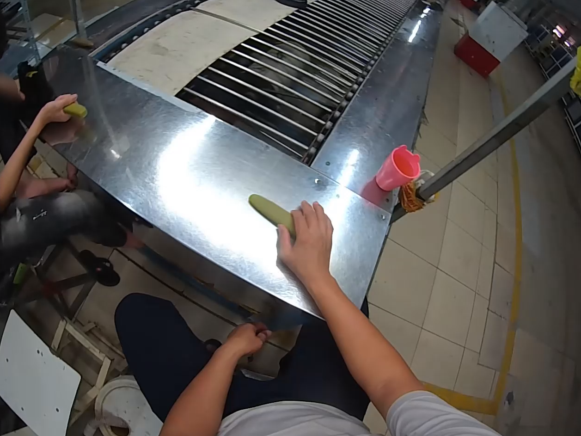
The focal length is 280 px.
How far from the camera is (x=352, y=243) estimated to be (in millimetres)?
602

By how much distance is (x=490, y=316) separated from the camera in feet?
4.966

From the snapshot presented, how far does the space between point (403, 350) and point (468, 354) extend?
1.738 feet

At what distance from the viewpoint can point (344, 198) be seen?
0.643 m

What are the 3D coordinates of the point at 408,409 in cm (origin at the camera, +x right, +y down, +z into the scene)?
(15.1, 26.3, 29.7)

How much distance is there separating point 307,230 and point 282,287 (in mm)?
119

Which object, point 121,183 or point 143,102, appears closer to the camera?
point 121,183

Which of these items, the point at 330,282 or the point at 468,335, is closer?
the point at 330,282

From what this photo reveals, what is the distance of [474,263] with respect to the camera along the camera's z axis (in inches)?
64.20

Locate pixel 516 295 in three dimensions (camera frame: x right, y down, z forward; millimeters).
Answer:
(1730, 615, 1620)

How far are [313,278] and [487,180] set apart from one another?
89.14 inches

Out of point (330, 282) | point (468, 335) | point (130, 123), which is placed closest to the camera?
point (330, 282)

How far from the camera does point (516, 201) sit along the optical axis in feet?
6.683

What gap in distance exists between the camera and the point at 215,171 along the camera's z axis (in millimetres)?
598

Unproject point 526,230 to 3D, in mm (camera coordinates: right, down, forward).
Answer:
(2118, 118, 1909)

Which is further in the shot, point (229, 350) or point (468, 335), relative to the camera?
point (468, 335)

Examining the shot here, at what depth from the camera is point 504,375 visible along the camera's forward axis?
1.369m

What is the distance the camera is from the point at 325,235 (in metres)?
0.535

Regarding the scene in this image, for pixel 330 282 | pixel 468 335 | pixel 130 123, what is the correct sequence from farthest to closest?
pixel 468 335 → pixel 130 123 → pixel 330 282

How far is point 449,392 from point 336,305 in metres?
1.417

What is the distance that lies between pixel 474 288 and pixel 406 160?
147.2cm

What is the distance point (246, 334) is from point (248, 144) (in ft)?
1.382

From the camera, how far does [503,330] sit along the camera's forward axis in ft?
4.851
